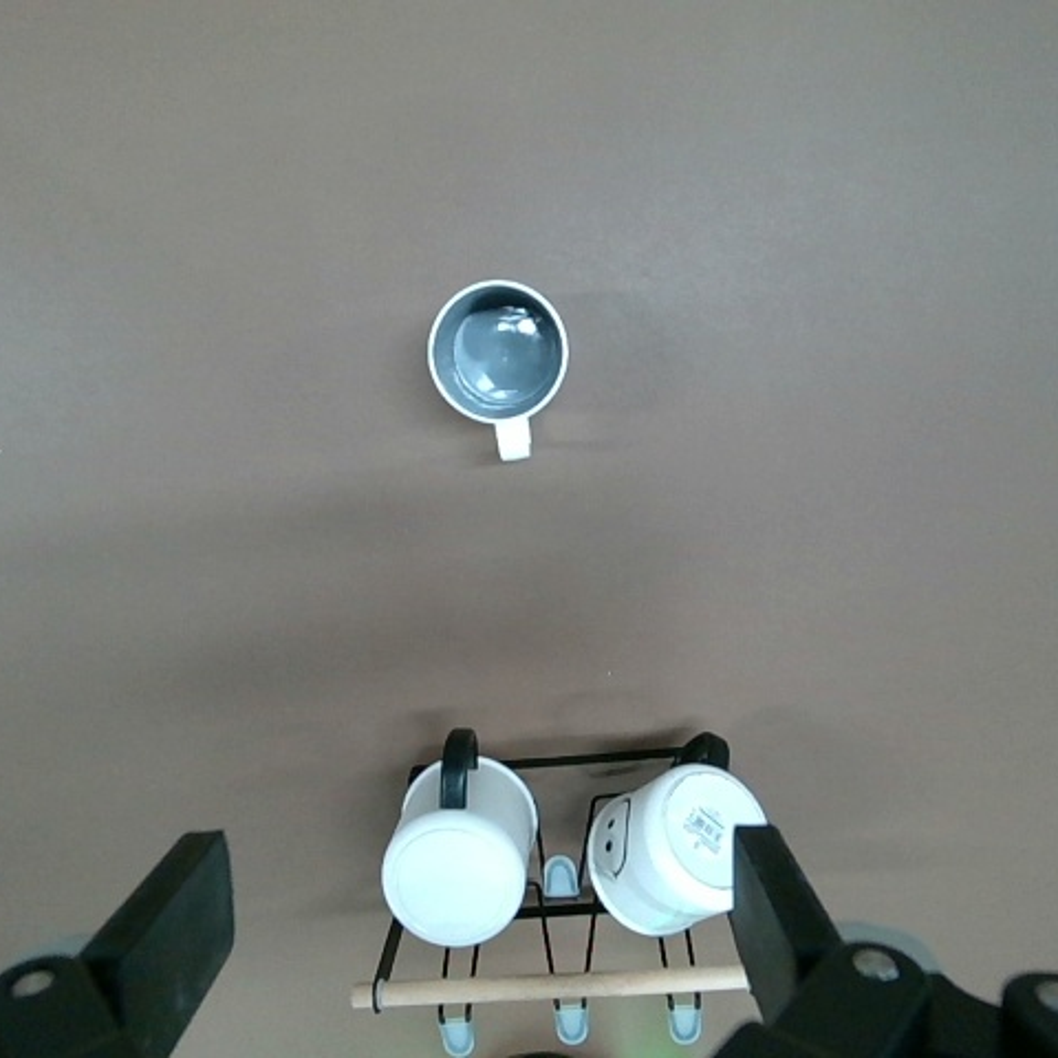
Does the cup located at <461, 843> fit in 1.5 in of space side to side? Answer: no
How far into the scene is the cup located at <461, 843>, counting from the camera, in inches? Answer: Estimated at 19.4 in.
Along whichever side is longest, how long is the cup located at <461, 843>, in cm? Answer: It comes to about 12.3 cm.
